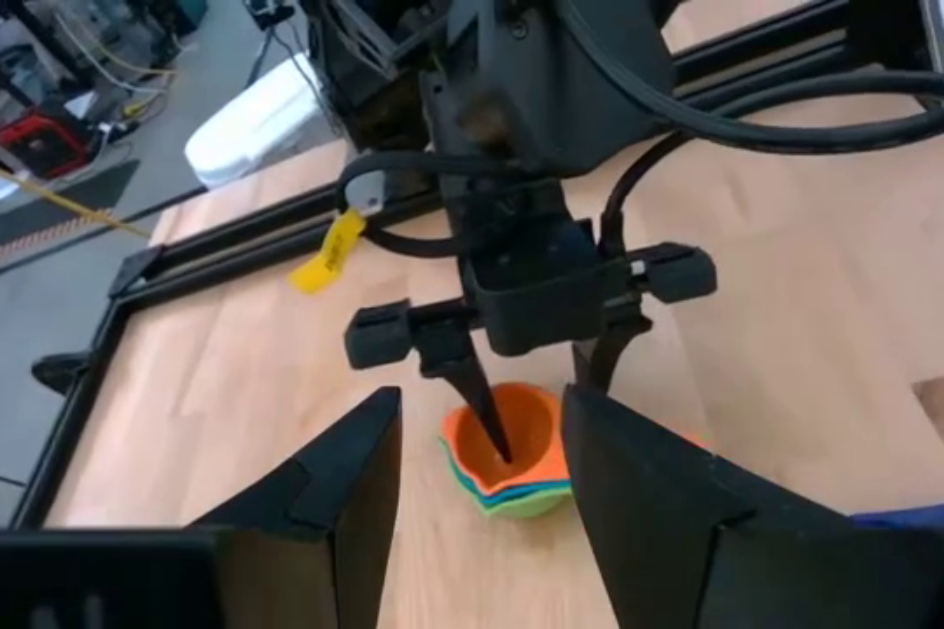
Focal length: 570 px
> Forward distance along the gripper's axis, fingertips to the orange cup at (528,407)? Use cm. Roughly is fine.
18 cm ahead.
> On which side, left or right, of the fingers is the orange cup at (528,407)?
Easy: right.
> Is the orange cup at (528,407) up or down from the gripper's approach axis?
You'd move down.
